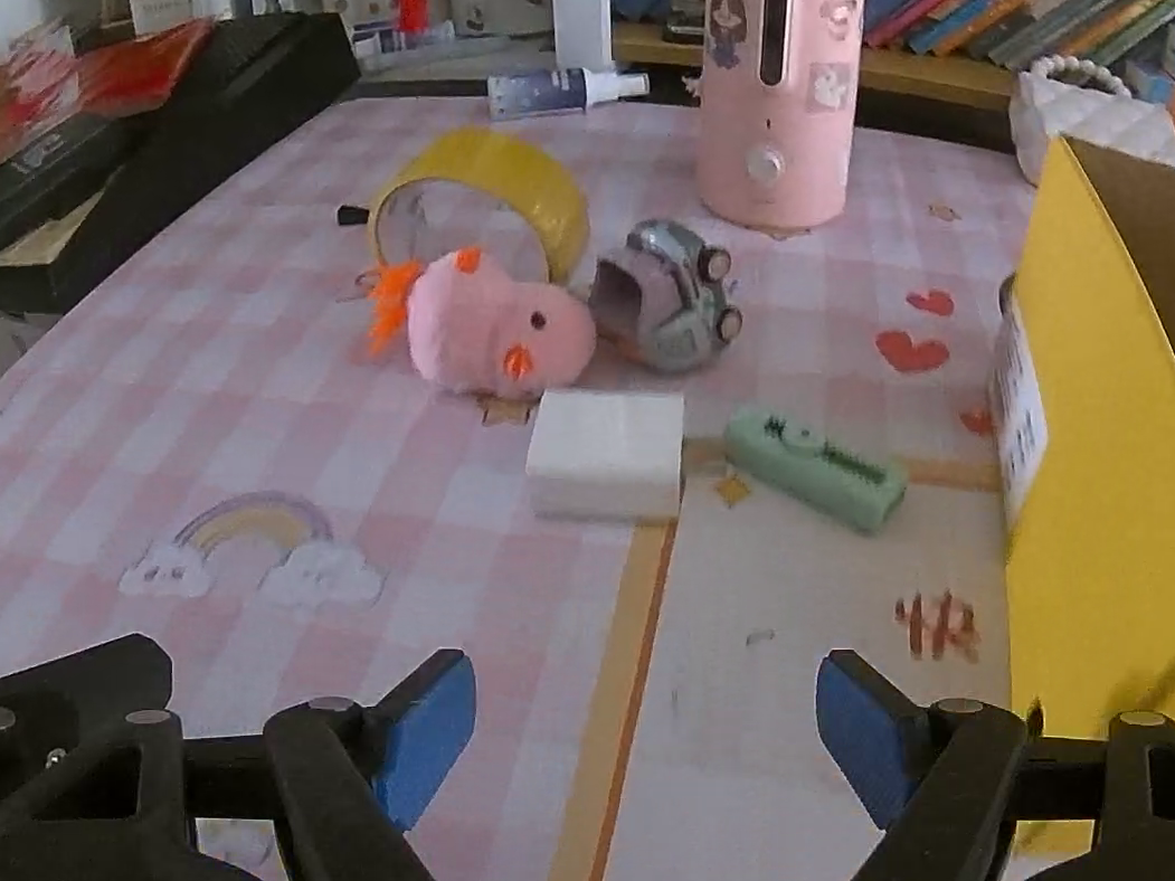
- If a point cloud filter discards everything beyond a cutoff distance, which of the grey toy car or the small spray bottle at (566,90) could survive while the other is cut? Answer in JSON.
- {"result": "the grey toy car"}
- With one ping from a sonar on the camera, would it pick up the echo off the small spray bottle at (566,90) before the one off the grey toy car? Answer in JSON.
- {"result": "no"}
- If this photo were flipped upside down, would the grey toy car appear above the small spray bottle at (566,90)? Answer in JSON.
- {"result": "yes"}
